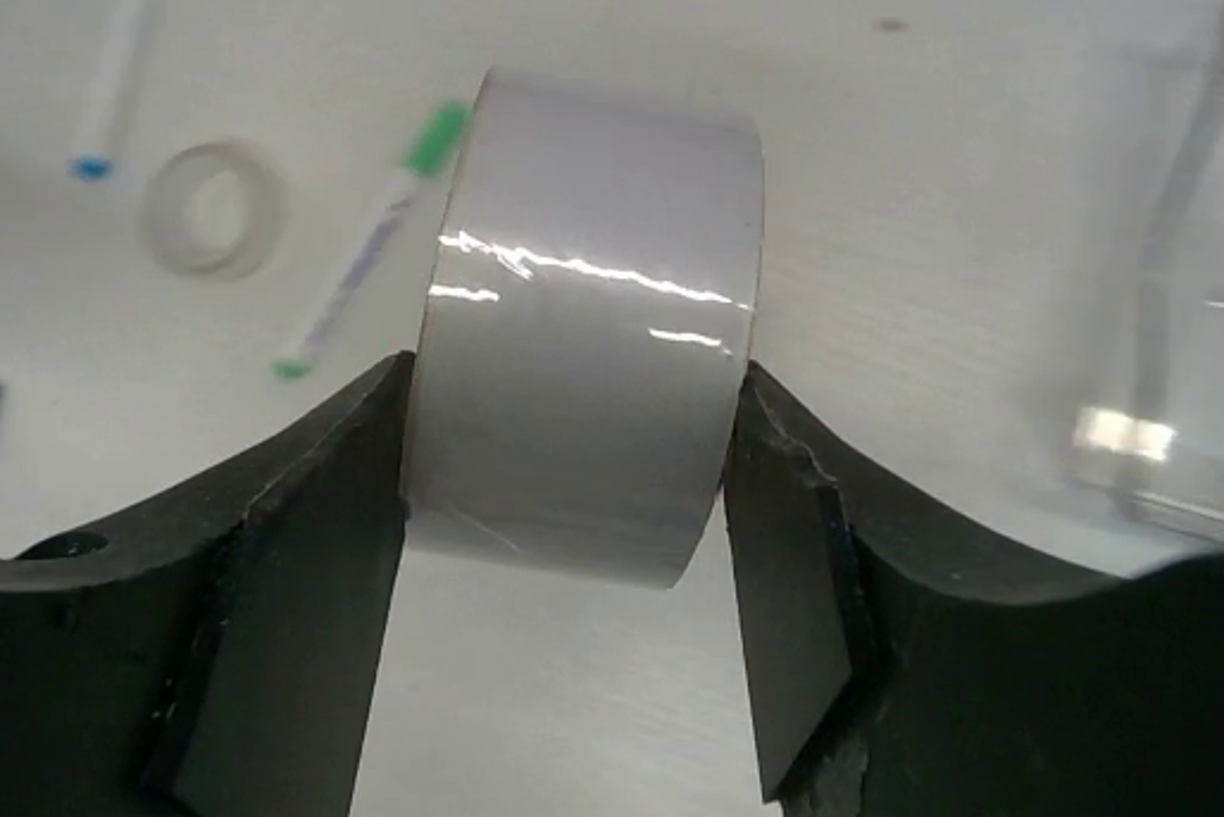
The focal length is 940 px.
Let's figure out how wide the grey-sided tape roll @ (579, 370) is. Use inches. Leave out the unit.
2
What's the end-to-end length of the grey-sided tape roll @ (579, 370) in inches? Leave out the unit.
3
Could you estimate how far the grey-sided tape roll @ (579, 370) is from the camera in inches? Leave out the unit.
5
